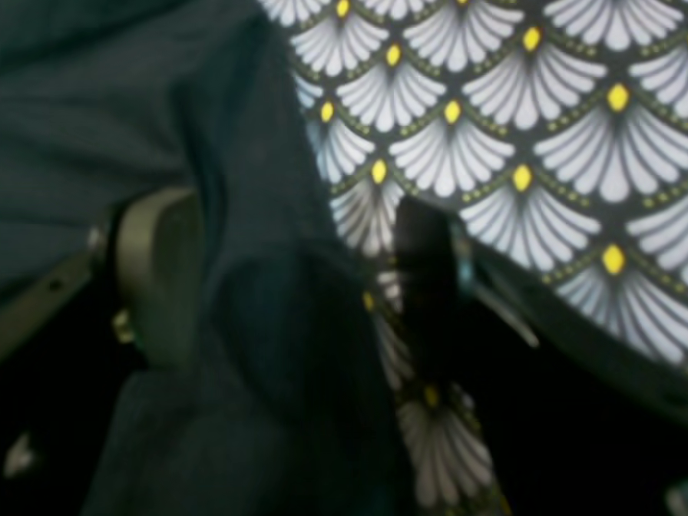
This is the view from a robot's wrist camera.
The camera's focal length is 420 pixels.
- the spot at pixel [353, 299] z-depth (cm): 10.9
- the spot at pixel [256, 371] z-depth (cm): 10.6
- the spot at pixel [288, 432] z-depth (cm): 10.1
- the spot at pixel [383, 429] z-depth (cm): 10.0
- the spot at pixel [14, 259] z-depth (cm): 12.8
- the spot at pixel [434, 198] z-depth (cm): 12.4
